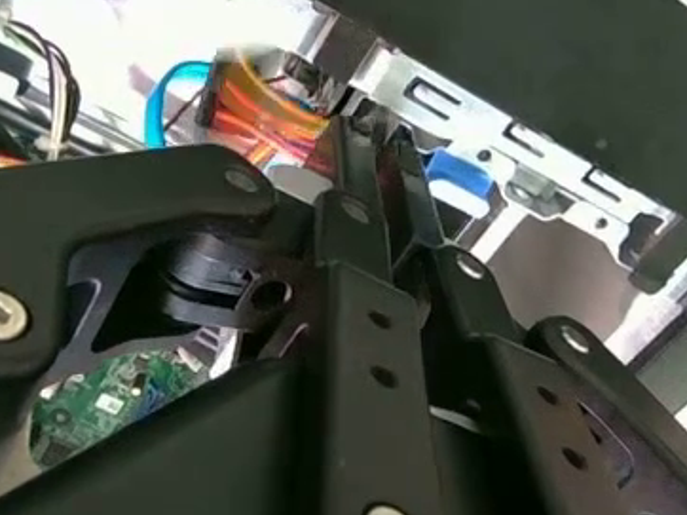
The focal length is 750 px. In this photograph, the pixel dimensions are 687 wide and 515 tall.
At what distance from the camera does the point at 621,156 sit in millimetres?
160

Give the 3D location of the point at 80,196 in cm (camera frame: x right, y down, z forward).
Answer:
(-3.2, -0.7, 9.1)

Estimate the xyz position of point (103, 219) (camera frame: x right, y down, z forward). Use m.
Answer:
(-0.029, -0.005, 0.090)

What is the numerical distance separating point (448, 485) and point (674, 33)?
0.347 ft

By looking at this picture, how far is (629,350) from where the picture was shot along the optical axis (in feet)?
0.642

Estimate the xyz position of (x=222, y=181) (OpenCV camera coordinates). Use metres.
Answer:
(-0.018, -0.011, 0.109)

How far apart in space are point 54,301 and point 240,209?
36 millimetres

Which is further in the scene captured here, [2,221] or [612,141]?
[612,141]

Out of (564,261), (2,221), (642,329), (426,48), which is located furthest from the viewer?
(564,261)

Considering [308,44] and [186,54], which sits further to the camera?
[186,54]

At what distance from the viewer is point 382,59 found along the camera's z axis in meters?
0.153

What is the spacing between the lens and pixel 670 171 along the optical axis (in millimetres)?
162

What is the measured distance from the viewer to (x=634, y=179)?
0.163 m

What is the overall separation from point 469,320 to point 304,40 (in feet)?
0.232

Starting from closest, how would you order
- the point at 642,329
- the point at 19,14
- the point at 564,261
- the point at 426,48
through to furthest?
the point at 426,48, the point at 642,329, the point at 564,261, the point at 19,14

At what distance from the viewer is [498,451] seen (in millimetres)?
92

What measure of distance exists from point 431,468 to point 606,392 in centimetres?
4.6

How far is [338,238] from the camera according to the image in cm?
11.3

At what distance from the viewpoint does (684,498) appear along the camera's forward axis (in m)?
0.101

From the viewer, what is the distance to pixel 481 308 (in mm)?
119

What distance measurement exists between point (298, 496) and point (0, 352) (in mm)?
30

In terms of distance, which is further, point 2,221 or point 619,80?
point 619,80
